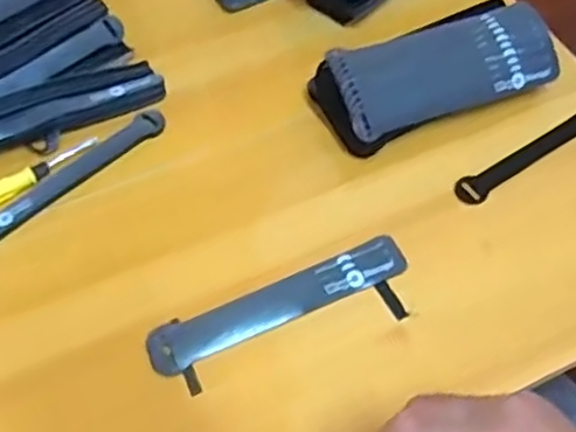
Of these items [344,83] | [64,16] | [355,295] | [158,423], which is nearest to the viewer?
[158,423]

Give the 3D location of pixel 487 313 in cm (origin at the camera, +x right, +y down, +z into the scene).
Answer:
(15.2, 7.4, 54.3)

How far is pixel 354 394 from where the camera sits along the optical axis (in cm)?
50.3

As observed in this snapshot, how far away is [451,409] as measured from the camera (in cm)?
36.8

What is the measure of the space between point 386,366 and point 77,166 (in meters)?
0.307

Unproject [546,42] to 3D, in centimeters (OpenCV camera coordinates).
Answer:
(22.4, -15.1, 62.0)

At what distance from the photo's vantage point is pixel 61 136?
0.629m

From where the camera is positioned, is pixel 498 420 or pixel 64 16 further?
pixel 64 16

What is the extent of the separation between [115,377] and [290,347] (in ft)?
0.406

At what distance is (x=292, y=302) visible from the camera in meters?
0.540

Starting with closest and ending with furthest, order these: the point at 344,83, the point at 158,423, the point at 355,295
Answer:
1. the point at 158,423
2. the point at 355,295
3. the point at 344,83

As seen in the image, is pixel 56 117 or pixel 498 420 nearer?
pixel 498 420

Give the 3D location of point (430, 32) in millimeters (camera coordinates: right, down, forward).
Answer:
(125, -161, 626)

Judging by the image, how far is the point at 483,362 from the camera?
51.9cm

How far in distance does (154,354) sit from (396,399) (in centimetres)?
17.3

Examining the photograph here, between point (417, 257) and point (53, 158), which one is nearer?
point (417, 257)

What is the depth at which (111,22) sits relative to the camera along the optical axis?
664mm

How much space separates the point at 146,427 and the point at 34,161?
0.256m

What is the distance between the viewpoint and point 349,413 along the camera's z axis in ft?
1.634

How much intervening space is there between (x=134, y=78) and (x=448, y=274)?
1.066ft

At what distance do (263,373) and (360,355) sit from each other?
70mm

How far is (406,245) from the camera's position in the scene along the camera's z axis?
56.4 centimetres

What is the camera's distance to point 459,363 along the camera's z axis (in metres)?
0.511
